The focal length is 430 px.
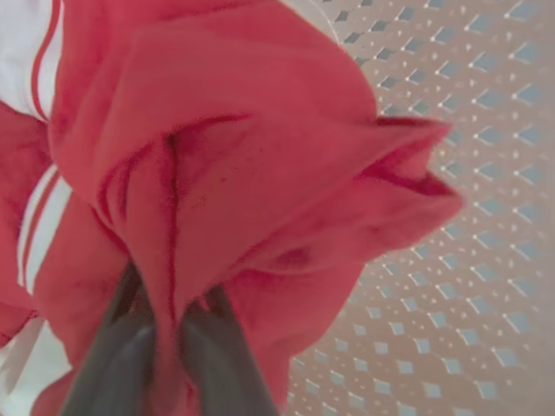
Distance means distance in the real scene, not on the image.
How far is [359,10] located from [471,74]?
0.200ft

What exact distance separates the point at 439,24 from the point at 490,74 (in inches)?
1.13

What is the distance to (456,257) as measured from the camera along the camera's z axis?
204 millimetres

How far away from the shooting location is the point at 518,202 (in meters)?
0.179

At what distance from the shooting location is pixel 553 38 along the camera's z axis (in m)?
0.156

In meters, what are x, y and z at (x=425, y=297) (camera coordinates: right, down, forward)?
(0.066, 0.042, 0.217)

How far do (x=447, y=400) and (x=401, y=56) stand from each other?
146mm

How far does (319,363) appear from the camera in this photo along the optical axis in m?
0.224

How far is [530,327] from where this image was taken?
0.176 meters

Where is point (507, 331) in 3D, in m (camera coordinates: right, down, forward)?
(0.085, 0.047, 0.183)

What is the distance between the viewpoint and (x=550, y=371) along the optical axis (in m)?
0.167

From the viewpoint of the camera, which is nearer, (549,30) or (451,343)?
(549,30)

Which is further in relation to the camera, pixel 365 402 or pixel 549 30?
pixel 365 402

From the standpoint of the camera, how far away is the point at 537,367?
0.171m

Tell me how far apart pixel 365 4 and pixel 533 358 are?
0.520 ft

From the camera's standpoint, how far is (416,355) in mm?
206

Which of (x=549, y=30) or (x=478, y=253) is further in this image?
(x=478, y=253)
